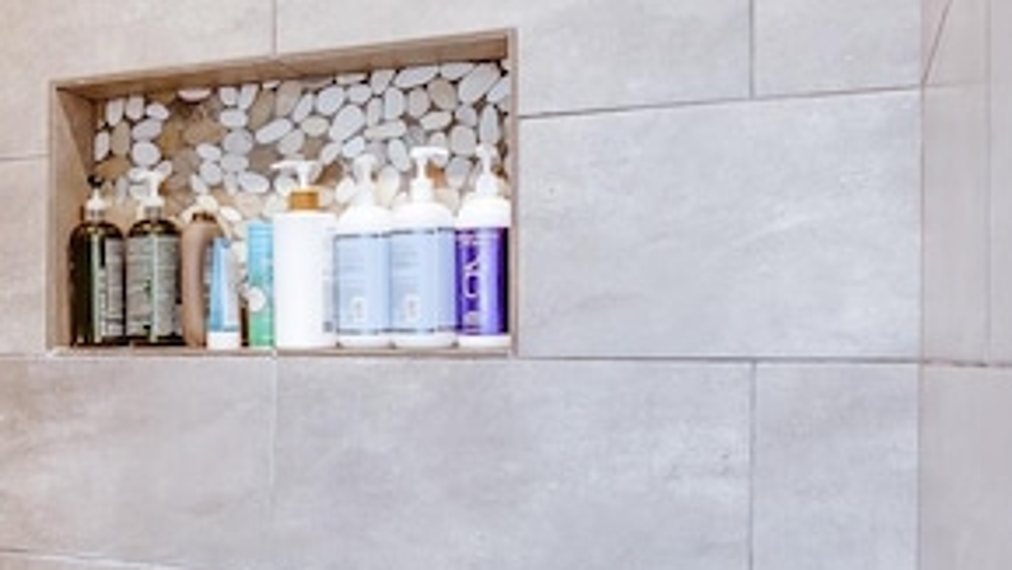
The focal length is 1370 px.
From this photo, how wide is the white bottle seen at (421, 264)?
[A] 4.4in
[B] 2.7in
[B] 2.7in

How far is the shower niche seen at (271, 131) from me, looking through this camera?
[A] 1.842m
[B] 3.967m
[A] 1.842m

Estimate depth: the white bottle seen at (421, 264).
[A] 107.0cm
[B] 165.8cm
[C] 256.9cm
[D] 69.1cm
[B] 165.8cm

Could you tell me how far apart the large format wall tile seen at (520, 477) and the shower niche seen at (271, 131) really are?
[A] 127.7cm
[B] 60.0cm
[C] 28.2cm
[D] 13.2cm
[B] 60.0cm

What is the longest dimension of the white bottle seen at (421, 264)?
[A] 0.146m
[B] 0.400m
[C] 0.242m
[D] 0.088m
[C] 0.242m

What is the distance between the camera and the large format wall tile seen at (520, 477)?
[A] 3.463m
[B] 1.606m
[B] 1.606m

